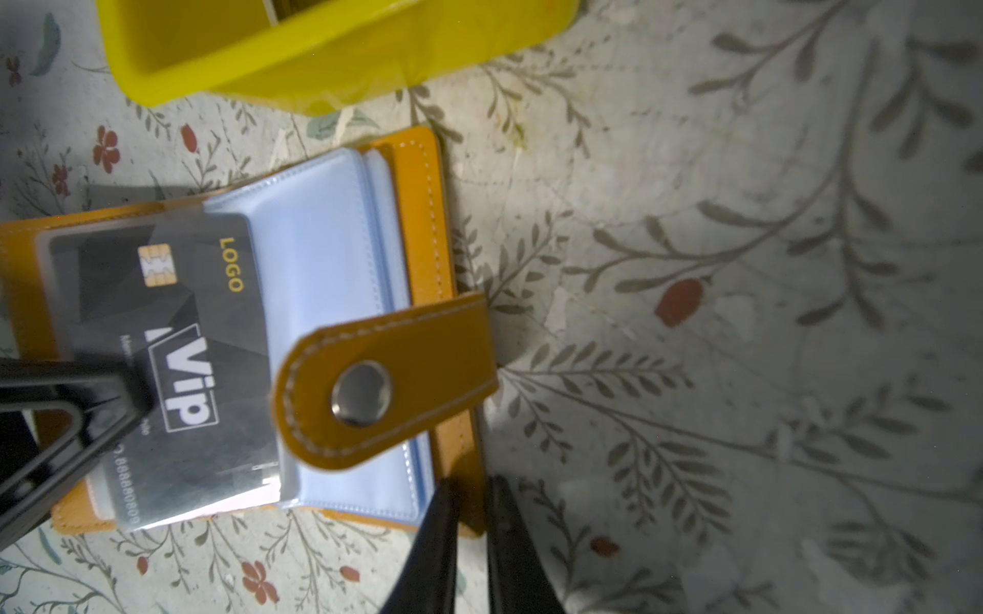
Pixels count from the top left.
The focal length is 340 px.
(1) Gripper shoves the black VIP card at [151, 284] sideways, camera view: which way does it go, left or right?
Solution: left
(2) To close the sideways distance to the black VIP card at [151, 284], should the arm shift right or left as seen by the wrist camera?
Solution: left
